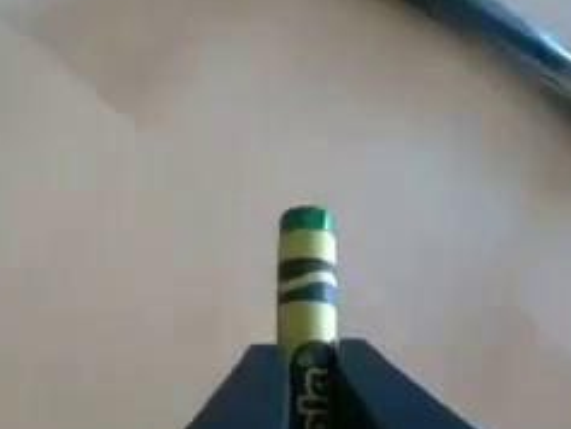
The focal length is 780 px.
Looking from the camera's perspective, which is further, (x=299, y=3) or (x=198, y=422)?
(x=299, y=3)

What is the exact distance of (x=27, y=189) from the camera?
13.9 centimetres

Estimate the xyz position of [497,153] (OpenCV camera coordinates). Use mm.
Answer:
(43, -13, 165)

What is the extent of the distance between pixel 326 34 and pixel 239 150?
0.031 metres

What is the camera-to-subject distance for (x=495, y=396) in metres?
0.154

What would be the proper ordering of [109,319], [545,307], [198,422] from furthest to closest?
1. [545,307]
2. [109,319]
3. [198,422]

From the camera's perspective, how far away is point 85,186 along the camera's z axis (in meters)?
0.142

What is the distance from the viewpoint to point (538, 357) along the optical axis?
0.158 m

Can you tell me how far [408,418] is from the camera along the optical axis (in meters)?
0.080

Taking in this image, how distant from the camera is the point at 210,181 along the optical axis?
0.148 metres

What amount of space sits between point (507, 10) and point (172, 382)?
4.18 inches

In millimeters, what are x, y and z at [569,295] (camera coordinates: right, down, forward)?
(57, 17, 163)

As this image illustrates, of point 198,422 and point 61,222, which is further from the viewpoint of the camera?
point 61,222

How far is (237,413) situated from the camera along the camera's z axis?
8.0 cm

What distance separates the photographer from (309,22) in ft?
0.528
